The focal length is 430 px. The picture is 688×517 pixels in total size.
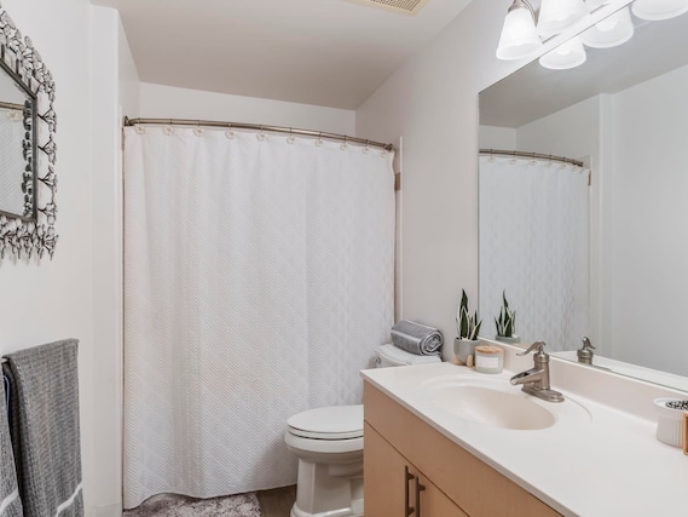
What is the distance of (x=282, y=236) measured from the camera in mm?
2269

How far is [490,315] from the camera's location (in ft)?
5.71

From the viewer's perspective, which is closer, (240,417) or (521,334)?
(521,334)

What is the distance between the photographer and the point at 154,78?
8.87 feet

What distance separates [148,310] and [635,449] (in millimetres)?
1999

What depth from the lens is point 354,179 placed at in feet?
7.98

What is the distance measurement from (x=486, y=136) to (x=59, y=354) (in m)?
1.69

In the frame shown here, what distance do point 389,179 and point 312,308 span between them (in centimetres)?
89

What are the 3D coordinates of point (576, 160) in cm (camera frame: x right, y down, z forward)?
(78, -33, 139)

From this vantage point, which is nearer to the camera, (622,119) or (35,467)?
(35,467)

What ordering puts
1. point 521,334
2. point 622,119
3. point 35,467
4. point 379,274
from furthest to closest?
1. point 379,274
2. point 521,334
3. point 622,119
4. point 35,467

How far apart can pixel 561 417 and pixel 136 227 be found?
1952mm

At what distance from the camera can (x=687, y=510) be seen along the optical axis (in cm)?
69

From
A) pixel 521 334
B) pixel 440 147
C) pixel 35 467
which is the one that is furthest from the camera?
pixel 440 147

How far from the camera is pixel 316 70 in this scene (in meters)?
2.55

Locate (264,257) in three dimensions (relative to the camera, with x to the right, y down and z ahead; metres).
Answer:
(-0.42, -0.01, 2.24)

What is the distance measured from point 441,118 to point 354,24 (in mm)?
606

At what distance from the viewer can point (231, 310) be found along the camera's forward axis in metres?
2.19

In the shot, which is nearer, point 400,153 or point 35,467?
point 35,467

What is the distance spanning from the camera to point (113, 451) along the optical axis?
199 centimetres

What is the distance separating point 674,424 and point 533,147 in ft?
3.39

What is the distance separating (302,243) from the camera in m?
2.30

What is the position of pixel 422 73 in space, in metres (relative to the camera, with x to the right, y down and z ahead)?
(0.41, -0.97, 2.21)
